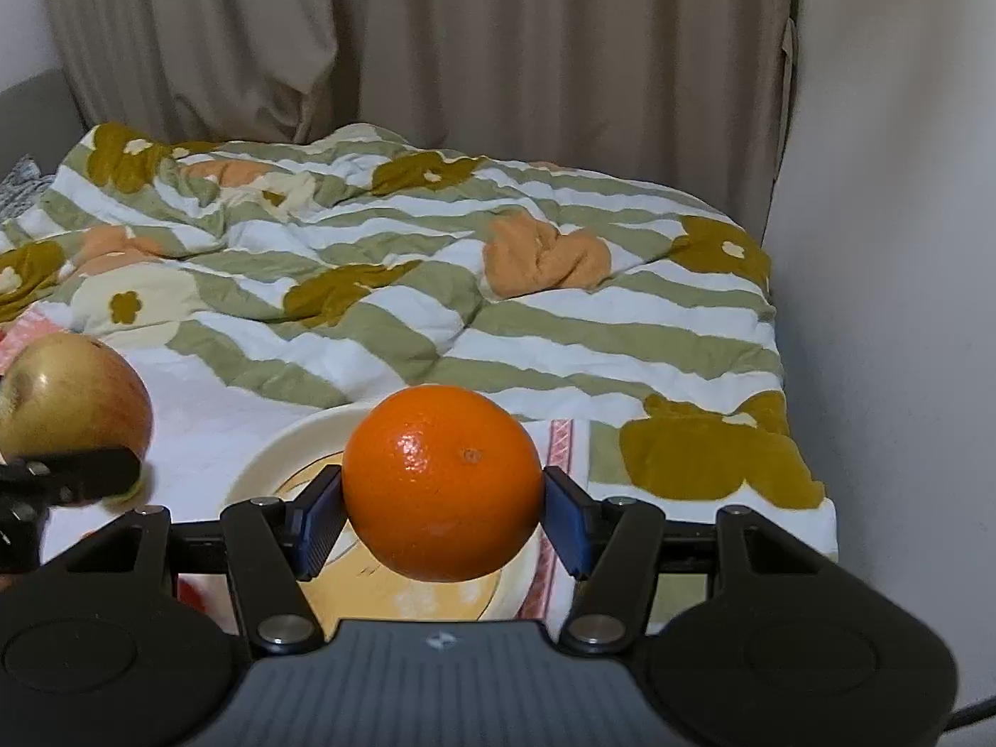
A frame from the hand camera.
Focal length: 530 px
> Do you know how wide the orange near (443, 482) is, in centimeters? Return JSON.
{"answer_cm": 5.0}
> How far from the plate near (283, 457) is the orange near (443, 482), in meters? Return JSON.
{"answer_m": 0.261}
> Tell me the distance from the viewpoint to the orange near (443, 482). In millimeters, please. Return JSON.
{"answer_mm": 118}
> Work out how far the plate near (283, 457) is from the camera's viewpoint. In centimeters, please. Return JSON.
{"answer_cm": 35.1}
